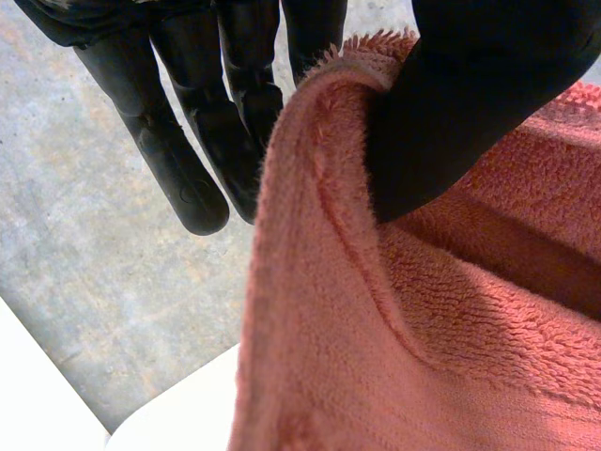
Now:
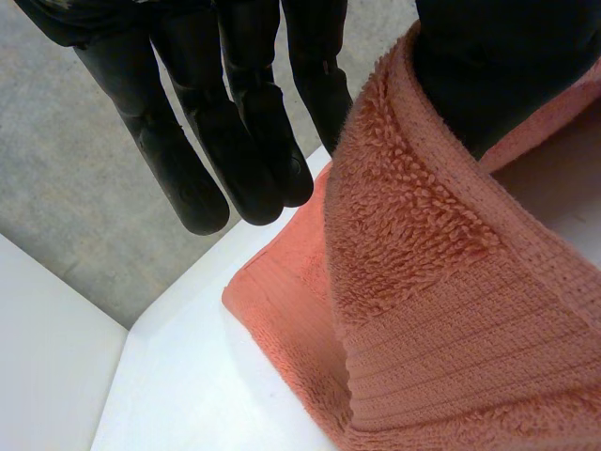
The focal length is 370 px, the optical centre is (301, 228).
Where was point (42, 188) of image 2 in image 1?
[68, 275]
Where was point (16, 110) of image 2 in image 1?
[67, 202]
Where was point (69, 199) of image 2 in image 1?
[90, 290]
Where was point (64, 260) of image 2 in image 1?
[67, 348]
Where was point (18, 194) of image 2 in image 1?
[43, 278]
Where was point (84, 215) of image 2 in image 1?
[100, 307]
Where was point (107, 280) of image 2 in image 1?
[103, 375]
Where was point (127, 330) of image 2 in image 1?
[109, 434]
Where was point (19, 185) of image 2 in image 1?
[47, 269]
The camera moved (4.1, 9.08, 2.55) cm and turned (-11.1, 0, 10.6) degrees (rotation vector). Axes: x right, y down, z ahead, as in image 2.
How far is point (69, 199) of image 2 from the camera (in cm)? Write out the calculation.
Same point in image 1: (90, 290)
Lens distortion: small
Corrected for the turn = (90, 290) rotated by (11.1, 0, -10.6) degrees = (103, 255)
Disparity in y = 255 - 199 = 56 px
Pixels from centre = 255 - 228 = 27 px
Depth = (focal length * move down - pixels from centre * move ahead) / disparity = (370 * 9.08 - 27 * 2.55) / 56 = (3359.6 - 68.85) / 56 = 3290.75 / 56 = 58.8 cm
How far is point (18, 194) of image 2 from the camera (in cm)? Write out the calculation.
Same point in image 1: (43, 278)
Lens distortion: small
Corrected for the turn = (43, 278) rotated by (11.1, 0, -10.6) degrees = (55, 252)
Disparity in y = 252 - 194 = 58 px
Pixels from centre = 252 - 228 = 24 px
Depth = (focal length * move down - pixels from centre * move ahead) / disparity = (370 * 9.08 - 24 * 2.55) / 58 = (3359.6 - 61.2) / 58 = 3298.4 / 58 = 56.9 cm
